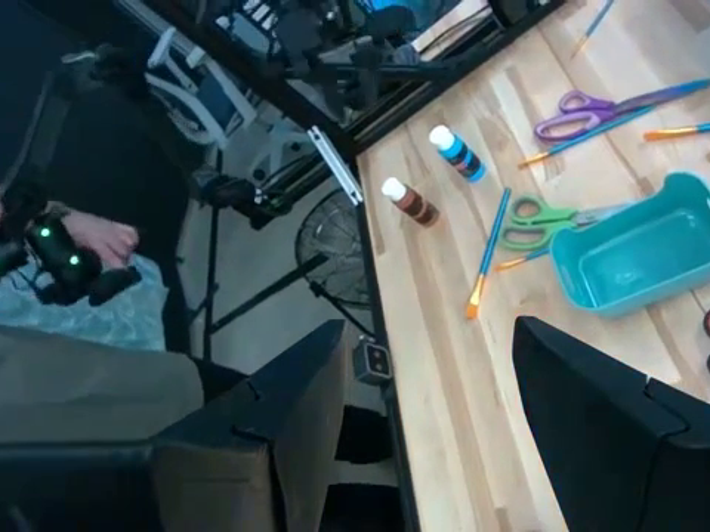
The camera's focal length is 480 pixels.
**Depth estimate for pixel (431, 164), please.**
76.0 cm.

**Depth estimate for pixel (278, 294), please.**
238.6 cm.

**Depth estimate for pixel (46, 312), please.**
219.7 cm.

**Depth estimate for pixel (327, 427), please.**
8.8 cm.

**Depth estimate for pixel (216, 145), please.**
230.0 cm.

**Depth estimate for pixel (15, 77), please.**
249.9 cm.

